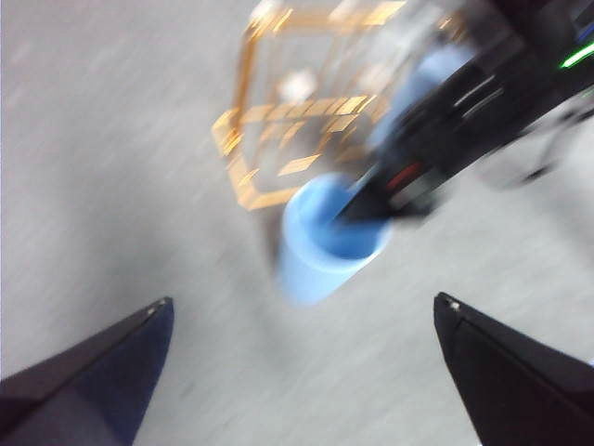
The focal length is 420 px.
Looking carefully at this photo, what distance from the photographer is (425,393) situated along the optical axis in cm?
39.8

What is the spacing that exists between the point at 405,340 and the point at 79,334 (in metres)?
0.296

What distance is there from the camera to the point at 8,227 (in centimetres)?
38.4

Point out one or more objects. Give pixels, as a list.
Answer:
- cup (320, 252)

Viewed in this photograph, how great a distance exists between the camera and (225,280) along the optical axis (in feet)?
1.340

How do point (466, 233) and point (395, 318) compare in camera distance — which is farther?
point (466, 233)

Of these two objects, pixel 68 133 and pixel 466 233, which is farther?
pixel 466 233

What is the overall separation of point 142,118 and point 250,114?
0.422 feet

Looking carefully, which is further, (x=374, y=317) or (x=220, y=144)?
(x=220, y=144)

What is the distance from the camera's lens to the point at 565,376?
82 mm

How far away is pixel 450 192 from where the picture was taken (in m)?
0.550

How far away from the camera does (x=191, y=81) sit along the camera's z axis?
21.60 inches

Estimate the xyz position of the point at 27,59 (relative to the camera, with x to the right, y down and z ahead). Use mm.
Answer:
(-327, -194, 499)

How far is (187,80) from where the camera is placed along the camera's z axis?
548 millimetres

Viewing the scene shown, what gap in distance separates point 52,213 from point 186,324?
0.168m

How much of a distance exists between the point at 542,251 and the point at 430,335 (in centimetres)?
21.6

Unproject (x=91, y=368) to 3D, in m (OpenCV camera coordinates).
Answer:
(-0.044, 0.030, 0.089)

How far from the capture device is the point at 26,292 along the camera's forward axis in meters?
0.357
